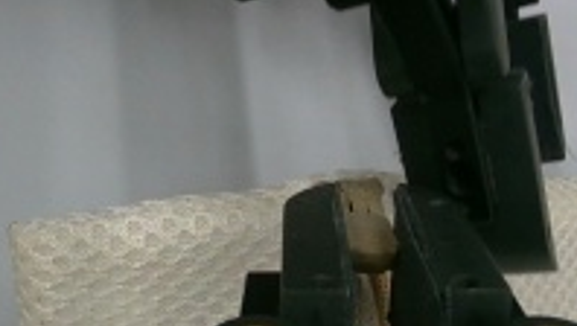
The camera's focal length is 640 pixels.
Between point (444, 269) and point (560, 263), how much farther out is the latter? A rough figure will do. about 11cm
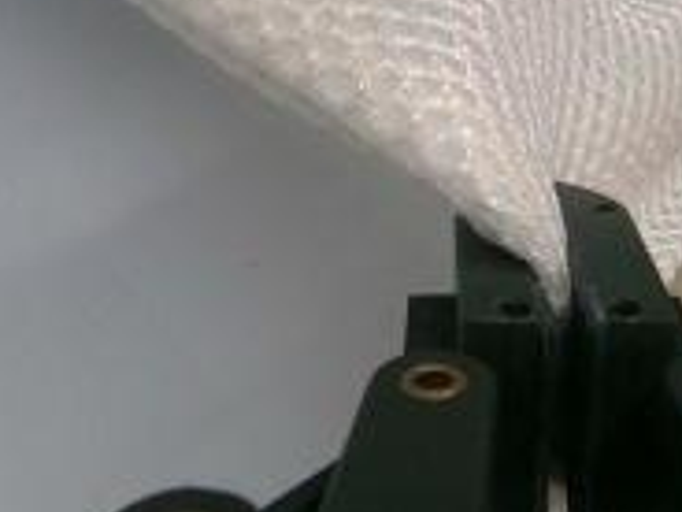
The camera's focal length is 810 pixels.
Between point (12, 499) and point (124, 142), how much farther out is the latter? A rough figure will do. about 3cm
